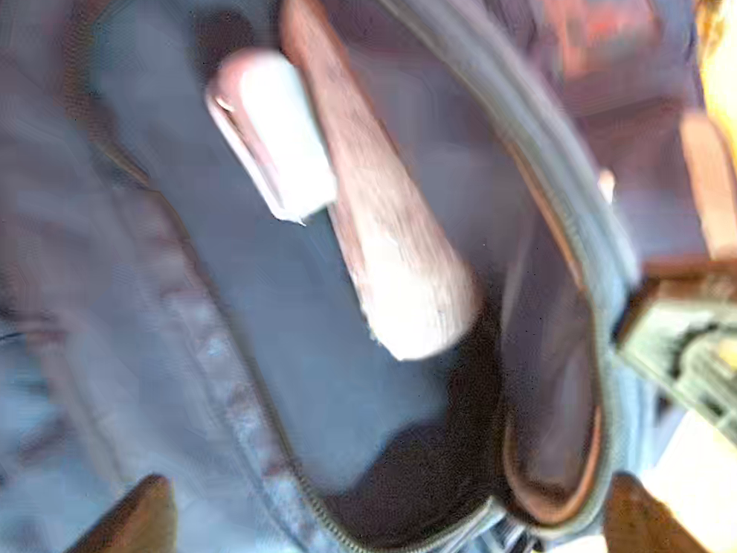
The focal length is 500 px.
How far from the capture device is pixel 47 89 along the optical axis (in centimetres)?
16.4

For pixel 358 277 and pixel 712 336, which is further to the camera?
pixel 358 277

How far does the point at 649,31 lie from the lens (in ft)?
0.93

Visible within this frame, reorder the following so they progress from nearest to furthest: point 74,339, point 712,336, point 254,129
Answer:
1. point 712,336
2. point 74,339
3. point 254,129

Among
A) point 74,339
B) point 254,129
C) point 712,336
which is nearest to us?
point 712,336

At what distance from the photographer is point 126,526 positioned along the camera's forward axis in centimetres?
9.1

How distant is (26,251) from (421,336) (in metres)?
0.14

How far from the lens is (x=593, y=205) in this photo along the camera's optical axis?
10.4 cm

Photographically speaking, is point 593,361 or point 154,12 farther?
point 154,12

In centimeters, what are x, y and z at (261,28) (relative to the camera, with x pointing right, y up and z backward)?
(-4.2, 9.3, -19.1)

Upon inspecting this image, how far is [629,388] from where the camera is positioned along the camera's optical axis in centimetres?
12.2

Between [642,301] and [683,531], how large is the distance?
45 mm

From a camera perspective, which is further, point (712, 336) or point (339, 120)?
point (339, 120)

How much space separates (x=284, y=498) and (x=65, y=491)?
65 mm

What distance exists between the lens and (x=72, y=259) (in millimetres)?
161

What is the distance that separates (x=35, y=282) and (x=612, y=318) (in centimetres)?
16.3

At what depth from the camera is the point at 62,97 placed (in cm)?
16.5

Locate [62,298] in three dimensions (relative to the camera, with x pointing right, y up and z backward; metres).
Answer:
(-0.094, -0.005, -0.159)

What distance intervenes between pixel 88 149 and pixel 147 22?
49 mm

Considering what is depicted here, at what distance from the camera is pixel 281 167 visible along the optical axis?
0.19 metres

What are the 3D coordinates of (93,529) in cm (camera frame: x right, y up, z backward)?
(-4.4, -3.7, -8.6)

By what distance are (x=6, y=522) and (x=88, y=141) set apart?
110 millimetres

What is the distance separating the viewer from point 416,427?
20.6 centimetres
